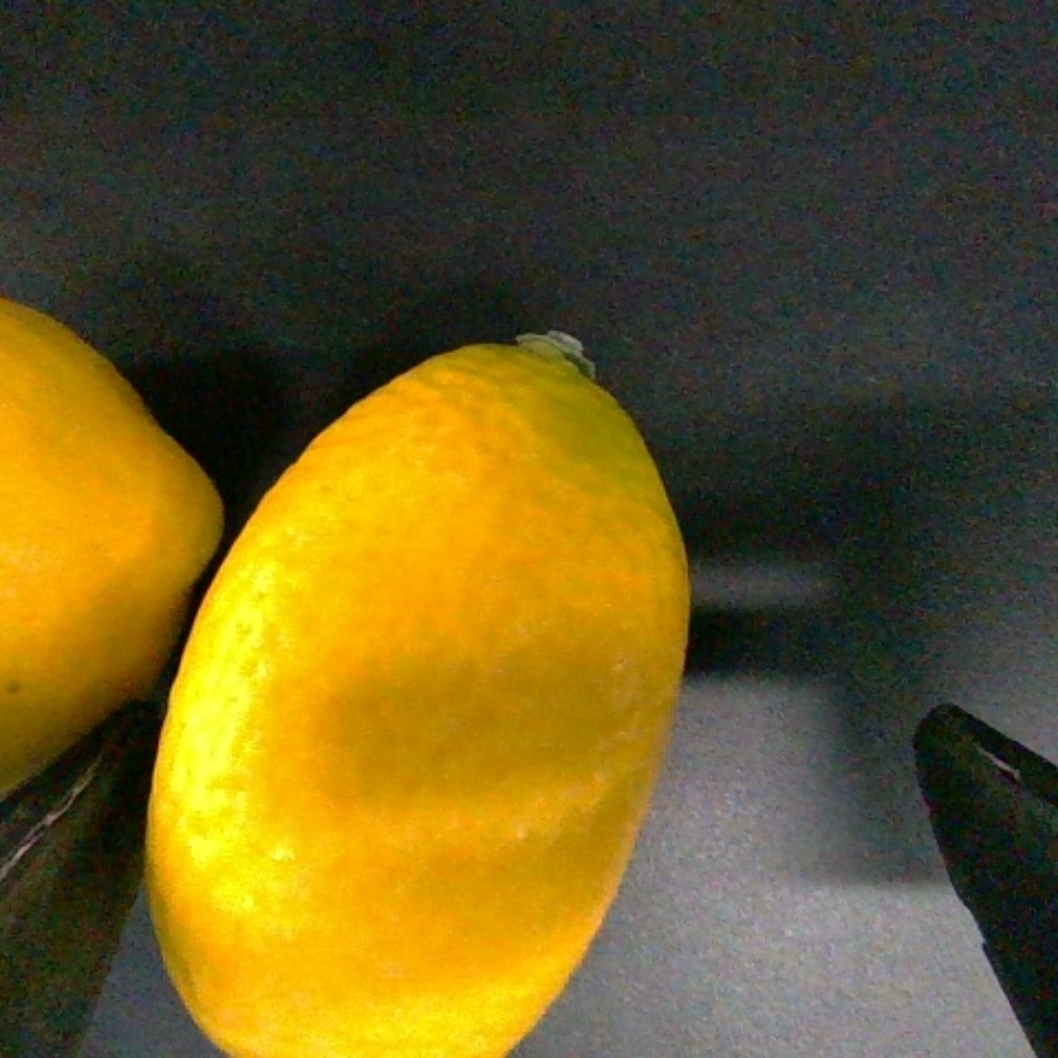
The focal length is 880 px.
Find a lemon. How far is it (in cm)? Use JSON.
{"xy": [417, 706], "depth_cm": 7.4}
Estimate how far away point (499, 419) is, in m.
0.082
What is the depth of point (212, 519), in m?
0.102
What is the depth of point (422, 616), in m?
0.074
